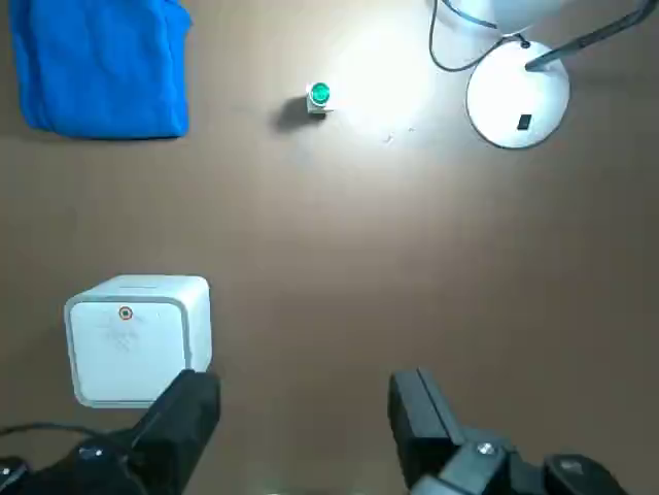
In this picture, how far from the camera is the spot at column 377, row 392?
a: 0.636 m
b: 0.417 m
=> a
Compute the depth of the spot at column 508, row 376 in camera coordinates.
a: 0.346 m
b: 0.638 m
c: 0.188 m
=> b
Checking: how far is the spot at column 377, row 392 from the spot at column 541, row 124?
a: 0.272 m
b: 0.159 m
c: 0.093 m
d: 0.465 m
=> d
